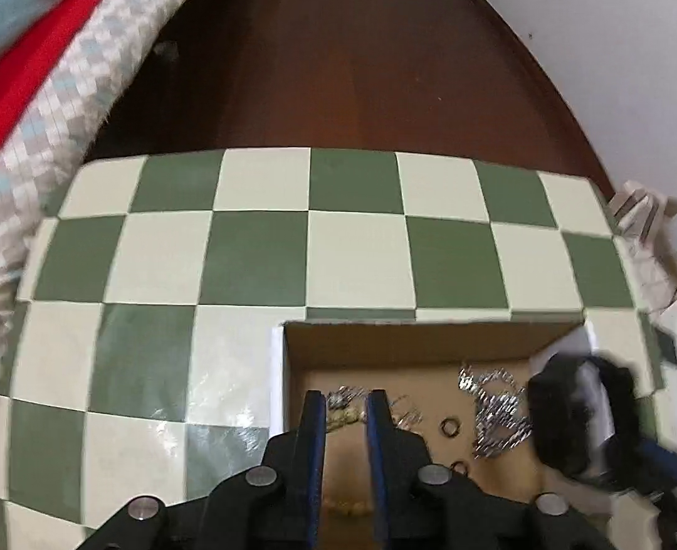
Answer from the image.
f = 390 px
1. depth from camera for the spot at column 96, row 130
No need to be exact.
Approximately 0.40 metres.
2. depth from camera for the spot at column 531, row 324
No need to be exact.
Approximately 0.19 metres.
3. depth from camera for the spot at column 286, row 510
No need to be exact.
Approximately 0.06 metres.
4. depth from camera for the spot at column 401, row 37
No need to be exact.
Approximately 1.30 metres.
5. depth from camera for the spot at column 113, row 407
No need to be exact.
Approximately 0.21 metres.
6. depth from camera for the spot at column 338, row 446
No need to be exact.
Approximately 0.21 metres.
